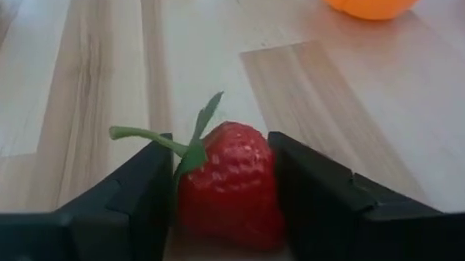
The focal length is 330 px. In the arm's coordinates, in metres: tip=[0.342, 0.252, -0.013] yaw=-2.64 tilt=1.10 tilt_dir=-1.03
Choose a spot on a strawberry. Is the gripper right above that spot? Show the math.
Strawberry: pixel (229, 182)
Going straight down, the gripper lands at: (222, 144)
Offset right in the image: about 0.001 m
Offset up in the image: about -0.021 m
Image right, in the arm's axes = (cos(yaw), sin(yaw)) = (cos(-2.64), sin(-2.64)) = (-0.877, -0.481)
Image up, in the arm's axes = (-sin(yaw), cos(yaw)) = (0.481, -0.877)
Move = offset right * image right + offset up * image up = 0.001 * (-0.877, -0.481) + (-0.021) * (0.481, -0.877) = (-0.011, 0.018) m
Target = tip + move = (0.342, 0.252) + (-0.011, 0.018) = (0.331, 0.270) m
Length of the move = sqrt((-0.011)^2 + 0.018^2) = 0.021 m
Lined up (within 0.02 m)? 0.021 >= 0.02, so no
